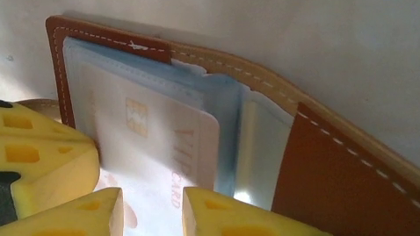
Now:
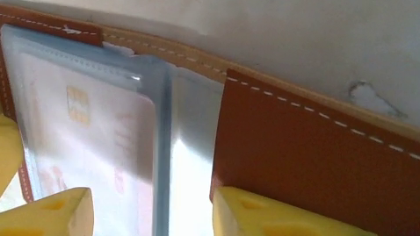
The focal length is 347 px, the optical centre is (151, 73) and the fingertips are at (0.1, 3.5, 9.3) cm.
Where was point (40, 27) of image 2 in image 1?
[105, 42]
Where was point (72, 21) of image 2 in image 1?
[138, 37]
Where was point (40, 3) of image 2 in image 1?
[109, 17]
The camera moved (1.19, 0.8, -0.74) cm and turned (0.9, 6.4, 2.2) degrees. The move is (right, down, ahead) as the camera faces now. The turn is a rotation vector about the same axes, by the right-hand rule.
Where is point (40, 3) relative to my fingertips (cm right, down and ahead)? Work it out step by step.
Match in image 1: (109, 17)
Lens distortion: small
Without the rotation = (109, 17) rotated by (-0.9, -6.4, -2.2) degrees = (67, 24)
Disparity in x = 67 - 40 = 27 px
Pixels from centre = 67 - 151 = -84 px
Depth = (focal length * move right - pixels from centre * move ahead) / disparity = (347 * 1.19 - (-84) * (-0.74)) / 27 = (412.93 - 62.16) / 27 = 350.77 / 27 = 13.0 cm
Right of the camera = (x - centre x) * depth / focal length = (40 - 151) * 13.0 / 347 = -4.2 cm
Down from the camera = (y - centre y) * depth / focal length = (3 - 73) * 13.0 / 347 = -2.6 cm
From the fingertips = (right, down, depth) - fingertips = (-4.2, -2.6, 13.0) - (0.1, 3.5, 9.3) = (-4.3, -6.1, 3.7) cm
Would closing now pinch that exact spot? no
